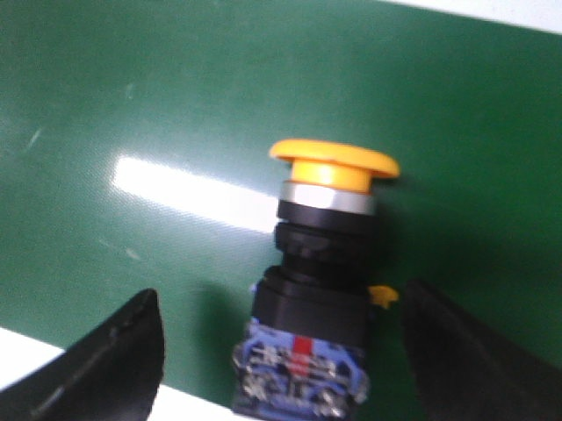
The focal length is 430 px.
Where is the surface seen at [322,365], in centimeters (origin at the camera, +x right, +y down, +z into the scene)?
(1.1, 4.1, 10.8)

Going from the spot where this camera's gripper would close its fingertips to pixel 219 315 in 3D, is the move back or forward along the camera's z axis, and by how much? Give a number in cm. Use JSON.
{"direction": "forward", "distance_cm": 3.5}

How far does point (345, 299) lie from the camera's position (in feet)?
0.359

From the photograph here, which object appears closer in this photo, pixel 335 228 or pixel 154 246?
pixel 335 228

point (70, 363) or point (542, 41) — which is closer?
point (70, 363)

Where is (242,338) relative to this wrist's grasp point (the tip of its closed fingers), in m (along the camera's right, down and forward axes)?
(-0.015, 0.016, 0.033)

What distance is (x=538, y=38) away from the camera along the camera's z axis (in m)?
0.145

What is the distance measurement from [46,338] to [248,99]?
11.4 centimetres

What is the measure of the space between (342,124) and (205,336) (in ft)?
0.288

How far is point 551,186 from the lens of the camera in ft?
0.461

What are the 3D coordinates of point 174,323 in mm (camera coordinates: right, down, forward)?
(-37, 43, 153)

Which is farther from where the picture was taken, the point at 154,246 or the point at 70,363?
the point at 154,246

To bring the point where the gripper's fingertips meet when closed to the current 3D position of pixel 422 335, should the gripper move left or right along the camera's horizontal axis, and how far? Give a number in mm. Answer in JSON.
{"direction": "right", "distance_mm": 31}

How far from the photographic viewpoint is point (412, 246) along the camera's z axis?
0.474 feet

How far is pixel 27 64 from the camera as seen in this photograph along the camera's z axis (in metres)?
0.170

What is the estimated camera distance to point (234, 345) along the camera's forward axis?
0.150 m

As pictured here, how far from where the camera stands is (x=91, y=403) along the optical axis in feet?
0.250

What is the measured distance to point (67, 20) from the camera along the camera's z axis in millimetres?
169

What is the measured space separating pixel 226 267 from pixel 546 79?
12.4cm

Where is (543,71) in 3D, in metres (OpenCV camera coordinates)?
(0.087, -0.042, 0.144)

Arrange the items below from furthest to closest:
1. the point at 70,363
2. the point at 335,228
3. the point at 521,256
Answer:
the point at 521,256 → the point at 335,228 → the point at 70,363

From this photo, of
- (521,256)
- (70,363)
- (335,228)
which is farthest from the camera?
(521,256)

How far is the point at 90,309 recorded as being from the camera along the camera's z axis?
0.157 meters

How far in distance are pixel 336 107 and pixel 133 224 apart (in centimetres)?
8.5

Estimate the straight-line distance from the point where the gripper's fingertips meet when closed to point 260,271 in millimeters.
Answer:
36

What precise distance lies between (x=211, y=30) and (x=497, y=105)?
0.340 ft
